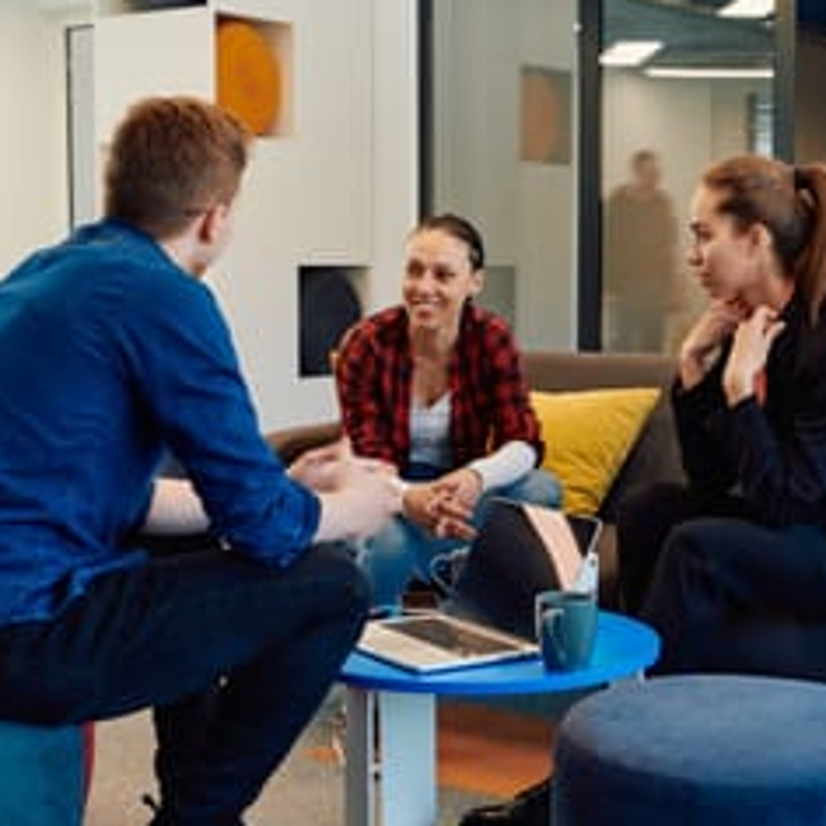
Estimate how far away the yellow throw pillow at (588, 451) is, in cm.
385.4
